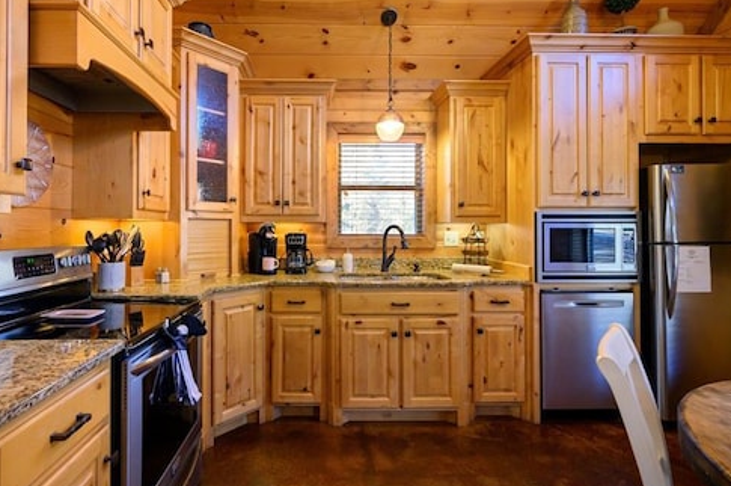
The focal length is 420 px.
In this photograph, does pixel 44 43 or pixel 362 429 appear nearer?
pixel 44 43

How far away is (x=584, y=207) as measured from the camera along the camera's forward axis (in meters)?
2.94

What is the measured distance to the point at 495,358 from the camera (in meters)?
2.90

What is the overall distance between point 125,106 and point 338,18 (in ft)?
5.88

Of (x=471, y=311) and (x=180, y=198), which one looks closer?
(x=180, y=198)

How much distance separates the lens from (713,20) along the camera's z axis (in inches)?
132

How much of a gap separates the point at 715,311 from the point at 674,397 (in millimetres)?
595

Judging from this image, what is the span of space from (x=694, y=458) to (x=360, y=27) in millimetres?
3028

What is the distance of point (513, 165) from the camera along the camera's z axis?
3.16m

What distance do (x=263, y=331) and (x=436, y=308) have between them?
114 cm

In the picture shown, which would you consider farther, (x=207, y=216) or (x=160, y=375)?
(x=207, y=216)

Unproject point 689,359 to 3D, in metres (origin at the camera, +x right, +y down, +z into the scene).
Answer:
(2.01, 0.72, 2.90)

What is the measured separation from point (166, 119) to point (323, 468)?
6.47 ft

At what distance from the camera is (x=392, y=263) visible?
136 inches

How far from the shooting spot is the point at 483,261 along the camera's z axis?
3475mm

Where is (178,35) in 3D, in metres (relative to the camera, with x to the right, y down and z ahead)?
(-1.16, -1.28, 2.40)

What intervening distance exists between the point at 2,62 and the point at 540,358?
10.2ft

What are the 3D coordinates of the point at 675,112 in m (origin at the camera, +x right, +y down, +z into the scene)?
(2.05, -0.88, 3.01)

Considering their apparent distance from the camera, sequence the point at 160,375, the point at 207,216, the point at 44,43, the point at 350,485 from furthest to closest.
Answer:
the point at 207,216
the point at 350,485
the point at 160,375
the point at 44,43

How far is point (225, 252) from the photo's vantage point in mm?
2806

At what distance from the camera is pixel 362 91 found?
3.45 meters

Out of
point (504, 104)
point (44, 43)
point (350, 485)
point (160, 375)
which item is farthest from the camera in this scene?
point (504, 104)

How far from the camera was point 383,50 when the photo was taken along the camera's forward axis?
128 inches
